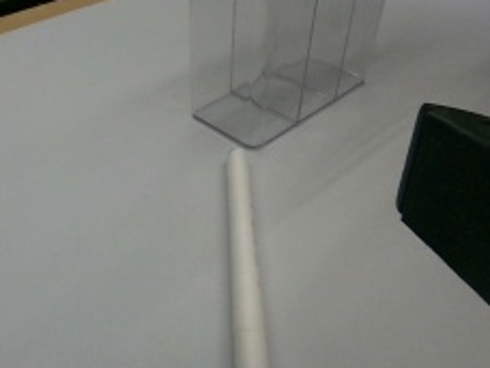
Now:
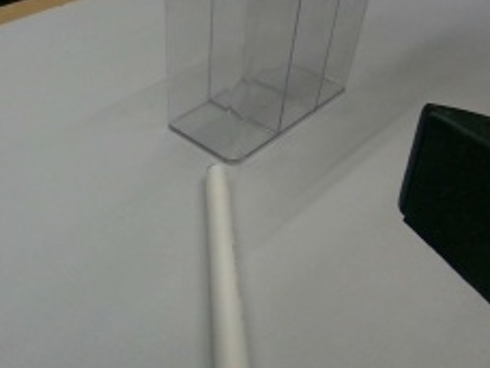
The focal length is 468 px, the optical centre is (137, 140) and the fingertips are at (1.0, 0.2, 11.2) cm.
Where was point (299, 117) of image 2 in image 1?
[318, 107]
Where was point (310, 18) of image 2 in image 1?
[328, 12]
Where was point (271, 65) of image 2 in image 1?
[291, 60]
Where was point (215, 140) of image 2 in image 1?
[237, 128]
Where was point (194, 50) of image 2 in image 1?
[217, 44]
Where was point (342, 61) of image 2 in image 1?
[360, 55]
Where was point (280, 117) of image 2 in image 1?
[299, 107]
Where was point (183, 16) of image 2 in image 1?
[206, 10]
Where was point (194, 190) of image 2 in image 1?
[215, 176]
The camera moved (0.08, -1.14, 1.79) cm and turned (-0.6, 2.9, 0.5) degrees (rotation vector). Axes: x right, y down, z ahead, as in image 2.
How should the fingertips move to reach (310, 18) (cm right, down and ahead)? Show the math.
In image 1: (328, 12)
Lens distortion: small
Corrected for the turn = (328, 12) rotated by (0.6, -2.9, -0.5) degrees = (300, 8)
Parallax in x = 300 - 310 = -10 px
Pixels from centre = 300 - 137 = 163 px
Depth = (focal length * move right - pixels from centre * move ahead) / parallax = (468 * 0.08 - 163 * 1.79) / (-10) = (37.44 - 291.77) / (-10) = -254.33 / (-10) = 25.4 cm
Right of the camera = (x - centre x) * depth / focal length = (310 - 137) * 25.4 / 468 = 9.4 cm
Down from the camera = (y - centre y) * depth / focal length = (18 - 140) * 25.4 / 468 = -6.6 cm
From the fingertips = (right, down, depth) - fingertips = (9.4, -6.6, 25.4) - (1.0, 0.2, 11.2) = (8.4, -6.8, 14.2) cm
Would the fingertips close on that exact spot? no
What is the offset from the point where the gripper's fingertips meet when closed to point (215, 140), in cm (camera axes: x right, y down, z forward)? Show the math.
In image 1: (237, 128)
Lens distortion: small
Corrected for the turn = (237, 128) rotated by (0.6, -2.9, -0.5) degrees = (212, 122)
Parallax in y = 122 - 140 = -18 px
Pixels from centre = 122 - 140 = -18 px
Depth = (focal length * move down - pixels from centre * move ahead) / parallax = (468 * (-1.14) - (-18) * 1.79) / (-18) = (-533.52 - (-32.22)) / (-18) = -501.3 / (-18) = 27.9 cm
Right of the camera = (x - centre x) * depth / focal length = (215 - 137) * 27.9 / 468 = 4.6 cm
Down from the camera = (y - centre y) * depth / focal length = (140 - 140) * 27.9 / 468 = 0.0 cm
From the fingertips = (right, down, depth) - fingertips = (4.6, 0.0, 27.9) - (1.0, 0.2, 11.2) = (3.6, -0.2, 16.7) cm
Would the fingertips close on that exact spot? no
